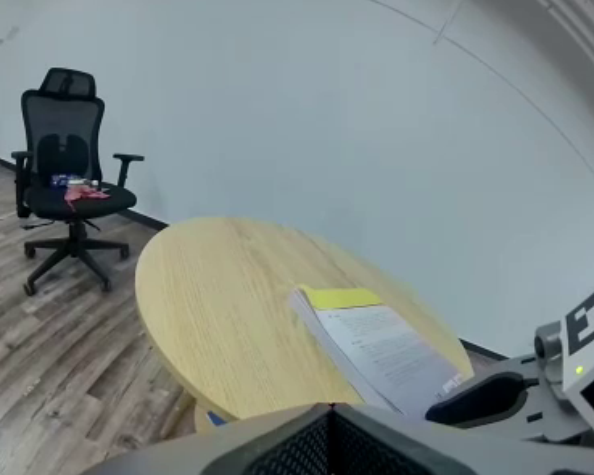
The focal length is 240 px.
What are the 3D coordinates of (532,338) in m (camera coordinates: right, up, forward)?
(2.618, -1.009, 1.812)

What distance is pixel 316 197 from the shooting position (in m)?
1.765

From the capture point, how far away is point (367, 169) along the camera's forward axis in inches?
65.87

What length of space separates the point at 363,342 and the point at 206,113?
1.897m

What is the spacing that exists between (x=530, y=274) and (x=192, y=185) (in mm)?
3040

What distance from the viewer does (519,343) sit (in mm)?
1843

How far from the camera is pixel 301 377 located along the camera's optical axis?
0.206 meters

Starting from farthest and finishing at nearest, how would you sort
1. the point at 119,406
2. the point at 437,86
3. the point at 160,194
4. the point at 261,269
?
the point at 160,194 > the point at 437,86 > the point at 119,406 > the point at 261,269

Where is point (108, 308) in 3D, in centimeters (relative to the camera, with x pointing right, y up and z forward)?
(-96.3, -30.9, 105.8)

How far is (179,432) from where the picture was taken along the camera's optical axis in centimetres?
65.7

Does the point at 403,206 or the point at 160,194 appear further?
the point at 160,194

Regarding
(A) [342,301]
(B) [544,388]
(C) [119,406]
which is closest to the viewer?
(B) [544,388]

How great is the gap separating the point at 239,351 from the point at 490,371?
0.233 m

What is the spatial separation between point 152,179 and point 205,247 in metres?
1.842

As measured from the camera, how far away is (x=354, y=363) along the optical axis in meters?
0.227

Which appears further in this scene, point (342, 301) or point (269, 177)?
point (269, 177)

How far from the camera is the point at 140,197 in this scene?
1907 mm

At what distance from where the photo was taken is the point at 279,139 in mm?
1691

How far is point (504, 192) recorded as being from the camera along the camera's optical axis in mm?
1562

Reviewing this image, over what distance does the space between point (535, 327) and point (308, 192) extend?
2758mm

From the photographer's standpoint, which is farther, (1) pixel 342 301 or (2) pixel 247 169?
(2) pixel 247 169

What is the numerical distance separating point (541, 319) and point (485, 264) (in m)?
1.170

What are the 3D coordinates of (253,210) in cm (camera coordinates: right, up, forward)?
(-32.2, 20.6, 184.1)
